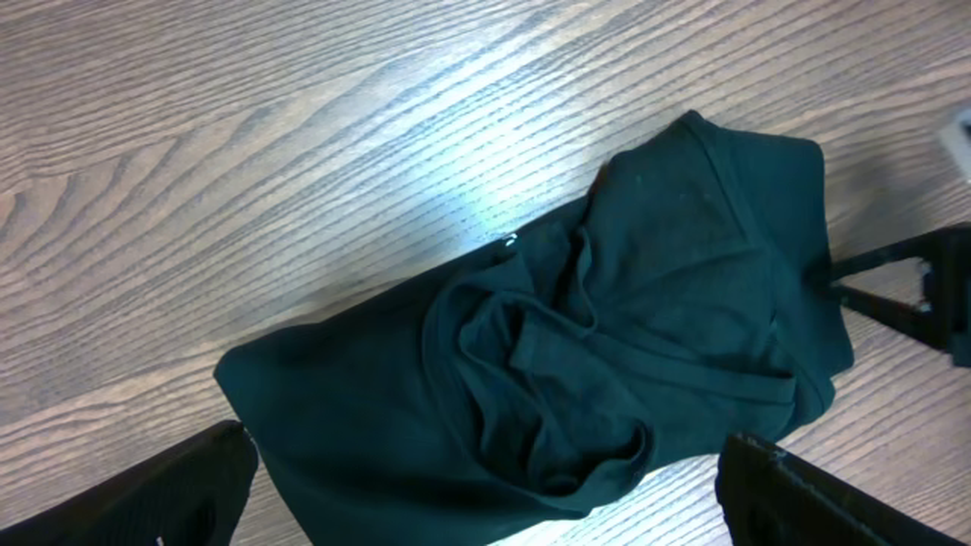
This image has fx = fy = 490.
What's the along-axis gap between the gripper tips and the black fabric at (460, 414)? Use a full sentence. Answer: For the fingertips to be even with the black fabric at (460, 414), the arm must advance 13 centimeters.
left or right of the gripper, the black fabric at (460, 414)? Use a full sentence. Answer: Measured against the claw, the black fabric at (460, 414) lies left.
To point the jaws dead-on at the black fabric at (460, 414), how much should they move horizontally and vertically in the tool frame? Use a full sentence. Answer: In the gripper's own frame, pointing the fingers straight at the black fabric at (460, 414) calls for a shift of 1 centimeter to the left and 11 centimeters down.
